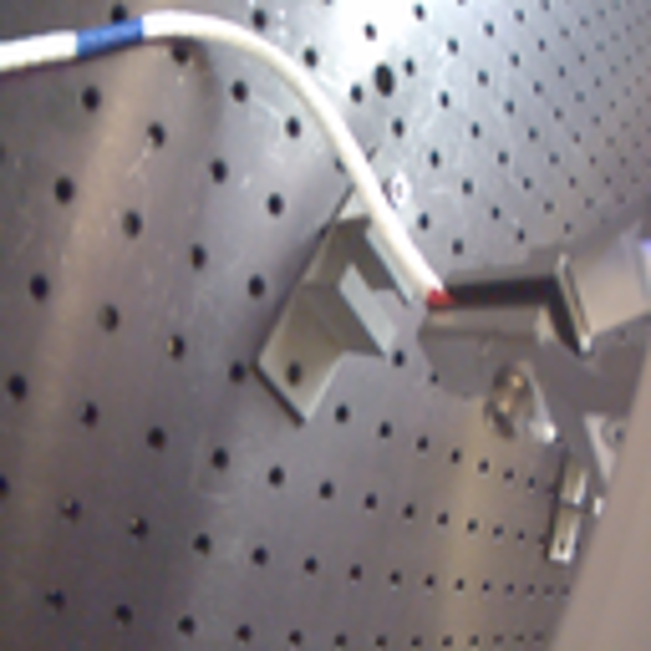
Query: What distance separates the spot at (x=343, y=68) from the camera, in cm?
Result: 20
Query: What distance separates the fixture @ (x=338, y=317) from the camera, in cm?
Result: 19
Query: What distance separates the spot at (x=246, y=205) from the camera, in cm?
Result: 18
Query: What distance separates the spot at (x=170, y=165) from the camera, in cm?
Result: 16
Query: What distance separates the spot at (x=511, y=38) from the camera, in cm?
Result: 27
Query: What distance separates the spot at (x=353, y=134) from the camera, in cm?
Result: 21
